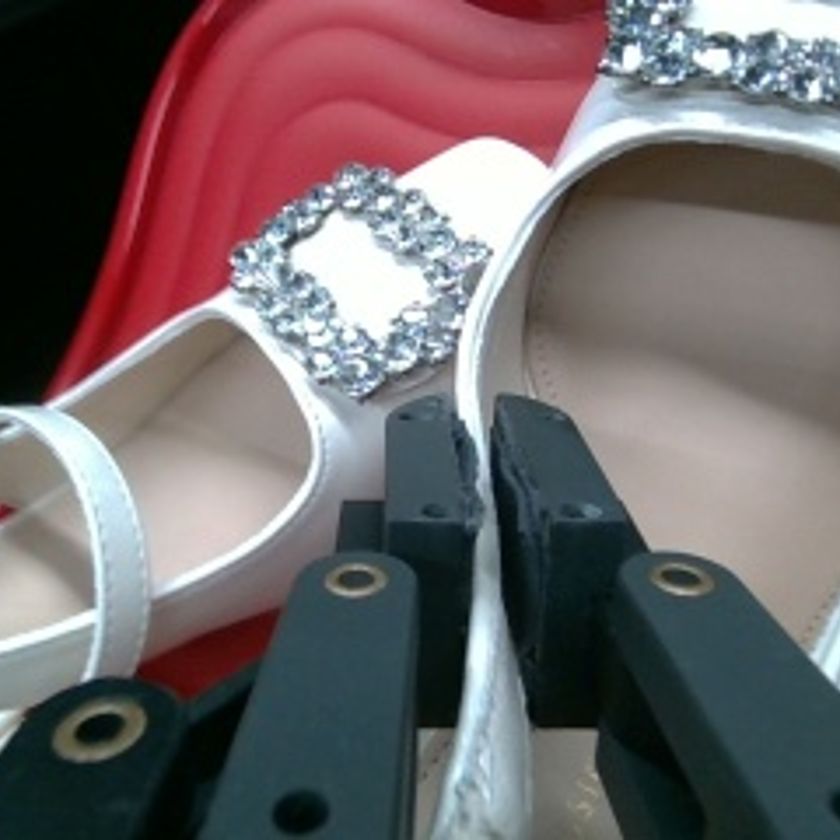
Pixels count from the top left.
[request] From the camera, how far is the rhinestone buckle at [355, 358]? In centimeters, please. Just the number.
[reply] 14.2
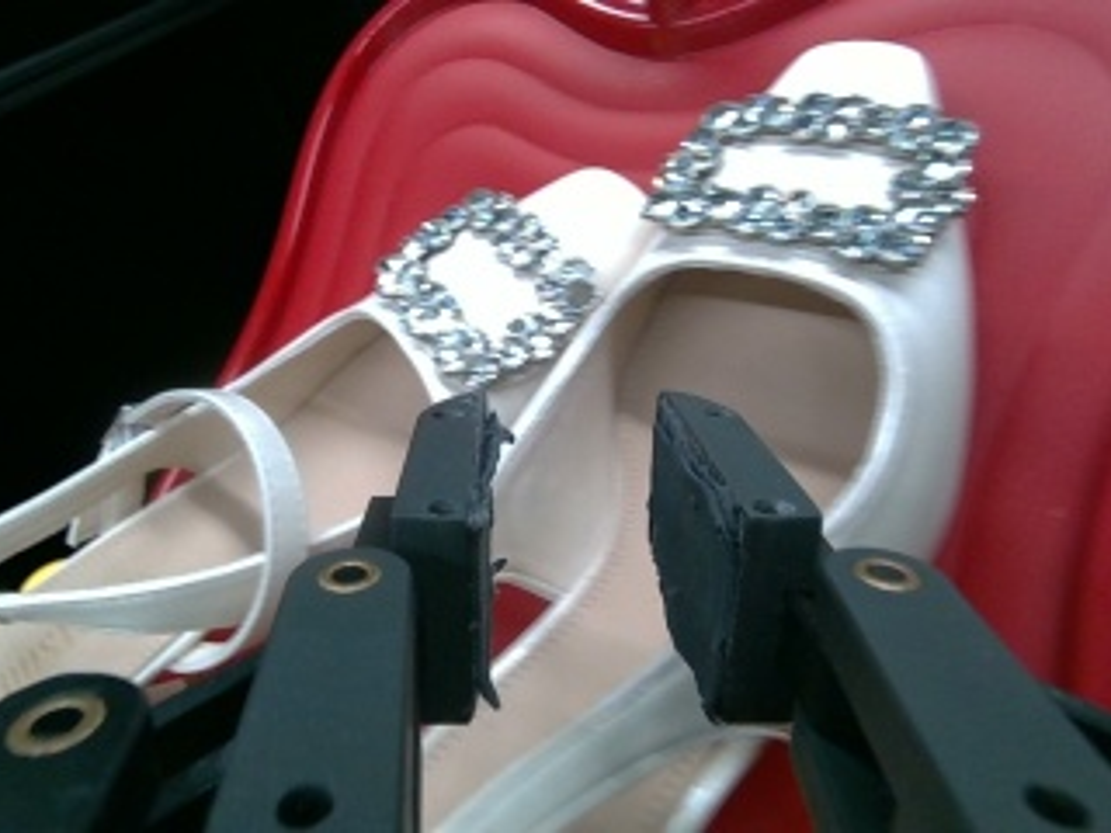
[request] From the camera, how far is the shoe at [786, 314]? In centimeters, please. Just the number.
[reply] 17.4
